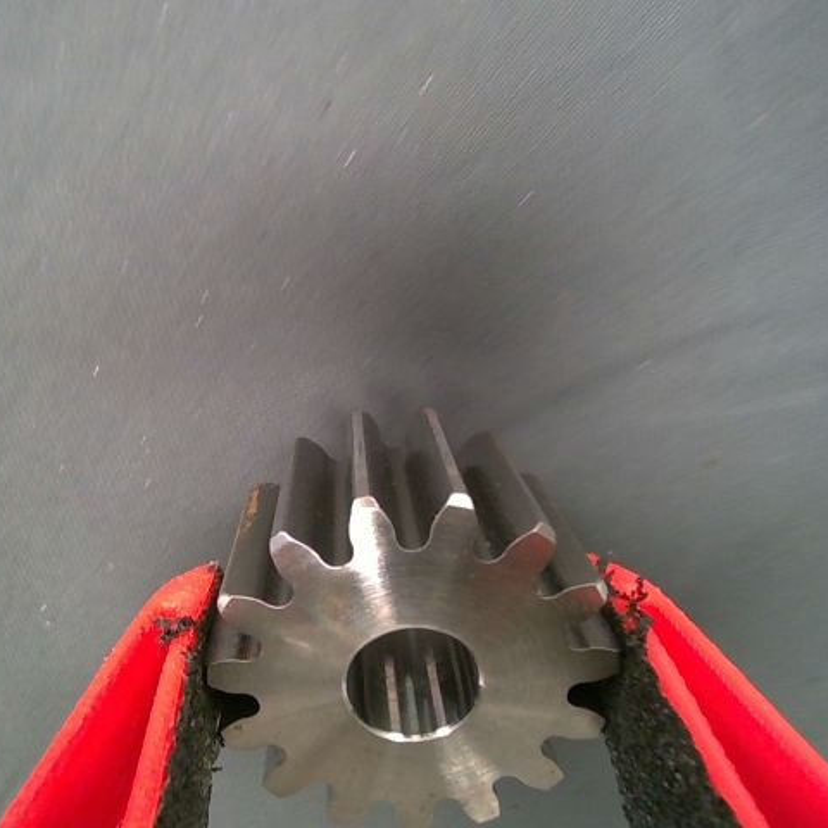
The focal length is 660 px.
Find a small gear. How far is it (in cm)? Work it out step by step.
Location: (349, 568)
Endpoints: (226, 576), (609, 674)
Span in pixels = sqrt((609 - 226)**2 + (674 - 576)**2) = 395 px
Physical span ~ 4.6 cm
Distance from the camera = focal length * physical span / span in pixels = 660 * 4.6 / 395 = 7.7 cm
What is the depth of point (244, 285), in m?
0.121
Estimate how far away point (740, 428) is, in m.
0.131
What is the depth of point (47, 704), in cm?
16.0
